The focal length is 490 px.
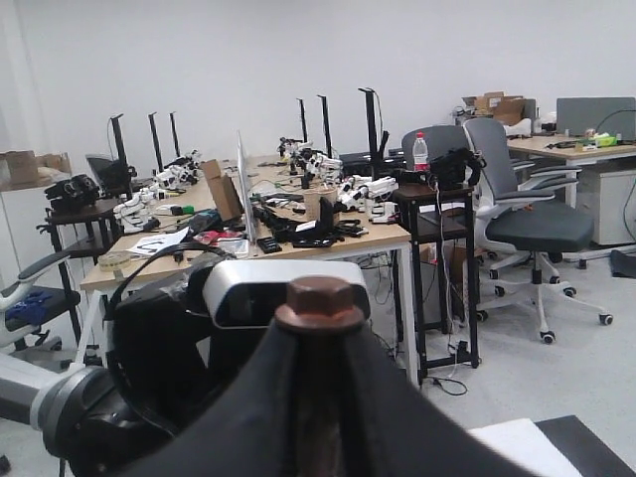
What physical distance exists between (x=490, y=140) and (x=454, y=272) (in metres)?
0.685

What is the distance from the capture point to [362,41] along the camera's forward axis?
397.1 centimetres

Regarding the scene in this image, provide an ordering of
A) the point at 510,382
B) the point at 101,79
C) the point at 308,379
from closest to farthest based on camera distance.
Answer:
1. the point at 308,379
2. the point at 510,382
3. the point at 101,79

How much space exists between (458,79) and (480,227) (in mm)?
2112

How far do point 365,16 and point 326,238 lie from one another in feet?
8.923

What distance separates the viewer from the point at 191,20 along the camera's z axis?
12.443ft

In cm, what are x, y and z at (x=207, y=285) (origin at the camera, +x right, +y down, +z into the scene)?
(-5.0, 3.1, 21.9)

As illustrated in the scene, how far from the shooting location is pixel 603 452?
0.708 meters

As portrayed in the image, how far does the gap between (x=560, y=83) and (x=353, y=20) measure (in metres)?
1.825

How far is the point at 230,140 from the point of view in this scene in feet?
13.084

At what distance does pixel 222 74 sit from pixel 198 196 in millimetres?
1476

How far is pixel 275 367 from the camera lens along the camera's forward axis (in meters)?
0.090

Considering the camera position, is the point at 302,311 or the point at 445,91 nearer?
the point at 302,311

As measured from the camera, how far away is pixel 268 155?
4.054 meters

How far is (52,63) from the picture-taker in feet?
12.253

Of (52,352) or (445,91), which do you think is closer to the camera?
(52,352)

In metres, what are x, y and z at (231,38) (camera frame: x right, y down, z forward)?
(-0.694, -1.389, 3.847)

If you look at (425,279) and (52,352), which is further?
(52,352)

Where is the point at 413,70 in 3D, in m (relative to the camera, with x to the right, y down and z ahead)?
(0.782, -1.205, 4.060)

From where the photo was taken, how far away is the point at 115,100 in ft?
12.532

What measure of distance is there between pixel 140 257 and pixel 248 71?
8.115 ft

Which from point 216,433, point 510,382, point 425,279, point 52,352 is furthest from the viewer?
point 52,352

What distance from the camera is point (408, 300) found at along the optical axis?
1939mm
